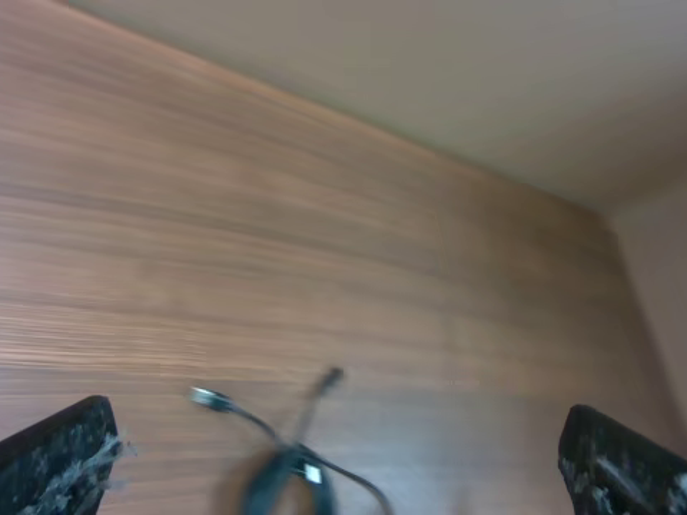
Q1. Looking at this photo, would you say the point at (85, 431) is nearer to the camera than the point at (216, 482)?
A1. Yes

Q2. Looking at this photo, would you say the point at (471, 37) is nearer to the camera than the point at (148, 422)?
A2. No

Q3. Looking at this photo, would you say the point at (305, 374) is nearer to the camera than the point at (604, 59)?
A3. Yes

Q4. How much distance separates the camera from the point at (322, 368)?
A4. Approximately 472 mm

